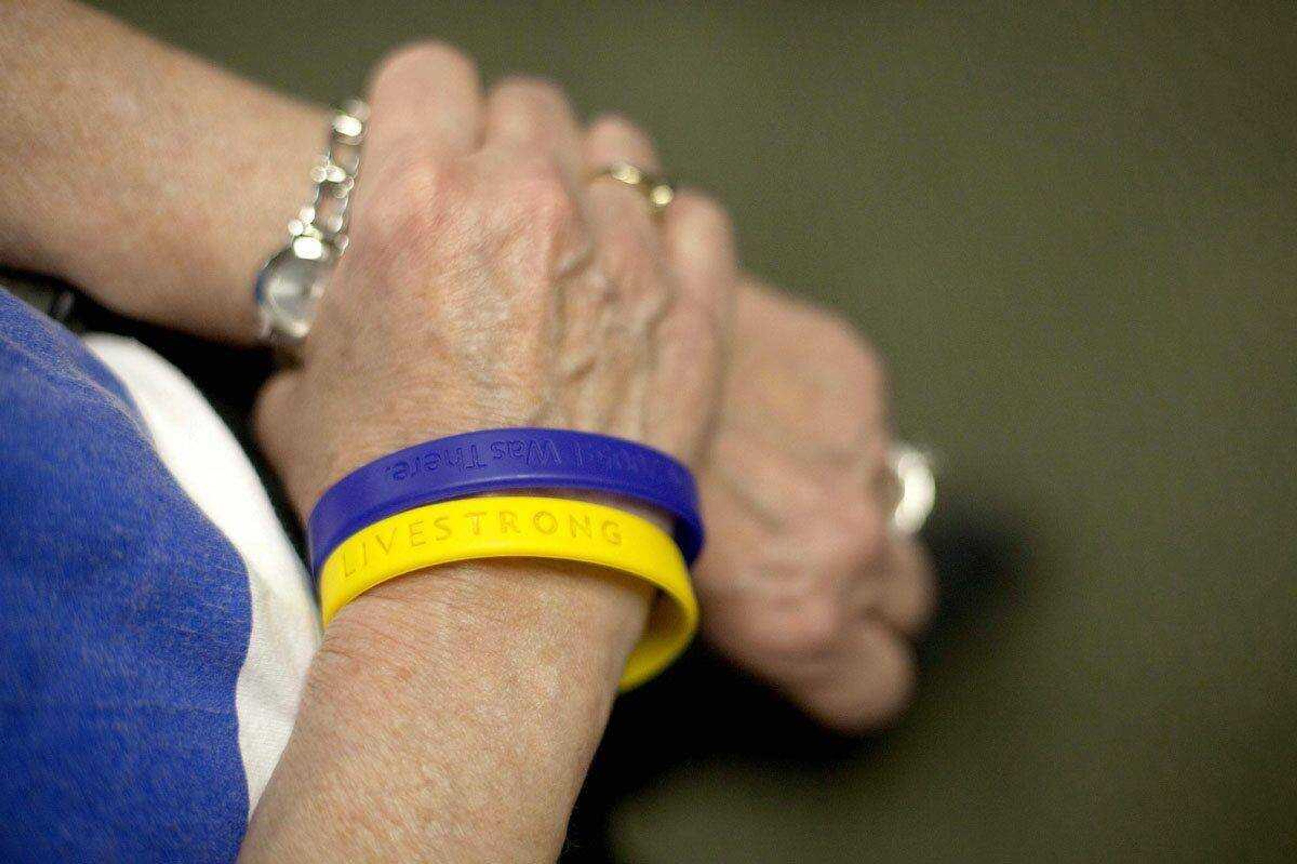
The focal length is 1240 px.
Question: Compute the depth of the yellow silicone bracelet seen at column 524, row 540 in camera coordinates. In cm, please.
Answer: 19.9cm, roughly.

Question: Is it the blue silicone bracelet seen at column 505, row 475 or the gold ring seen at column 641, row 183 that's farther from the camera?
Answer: I'd go with the gold ring.

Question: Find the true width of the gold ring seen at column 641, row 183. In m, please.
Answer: About 0.004m, judging by the image.

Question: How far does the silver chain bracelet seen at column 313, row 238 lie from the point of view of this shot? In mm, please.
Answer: 247mm or so.

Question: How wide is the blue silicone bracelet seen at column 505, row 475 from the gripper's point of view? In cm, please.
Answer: 1.0cm or so.

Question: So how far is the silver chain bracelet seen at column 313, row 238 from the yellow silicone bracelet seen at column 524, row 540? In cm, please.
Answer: The distance is about 8.7cm.

